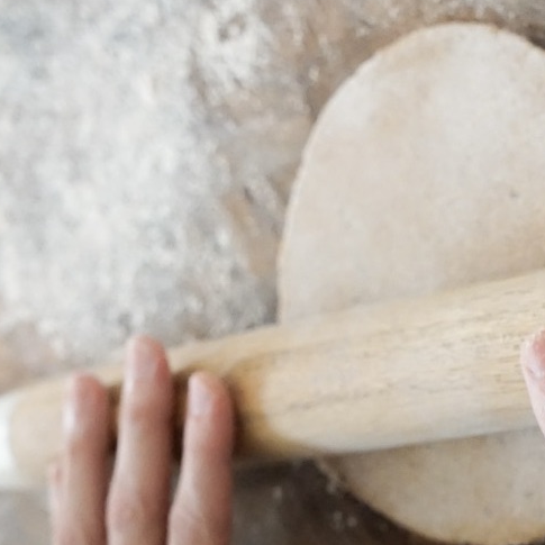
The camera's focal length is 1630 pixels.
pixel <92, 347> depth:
605 mm
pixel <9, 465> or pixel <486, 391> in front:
pixel <486, 391>
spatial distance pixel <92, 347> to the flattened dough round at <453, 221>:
167 mm
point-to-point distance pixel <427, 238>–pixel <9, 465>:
164 mm
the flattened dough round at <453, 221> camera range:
518 mm
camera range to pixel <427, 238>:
521 mm
